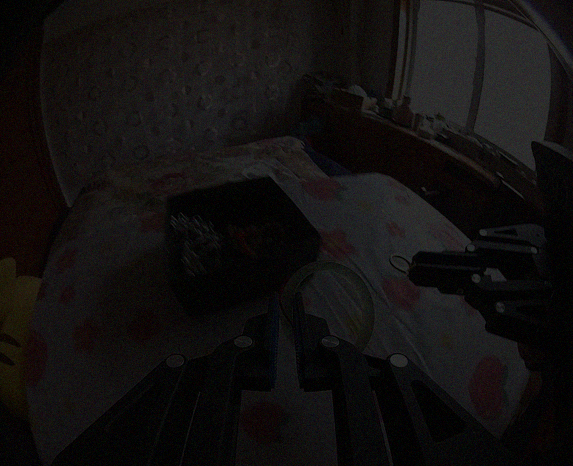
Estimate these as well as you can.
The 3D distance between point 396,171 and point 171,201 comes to 145.4 cm.
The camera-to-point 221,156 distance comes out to 114.9 cm.
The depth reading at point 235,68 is 141.1 cm.
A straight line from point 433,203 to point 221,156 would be 118.5 cm long.
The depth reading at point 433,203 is 93.8 cm.
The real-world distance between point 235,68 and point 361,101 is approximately 109.4 cm.
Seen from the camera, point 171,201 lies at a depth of 22.0 cm.
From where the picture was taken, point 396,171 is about 129.6 cm away.
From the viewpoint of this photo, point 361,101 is 136.0 cm away.
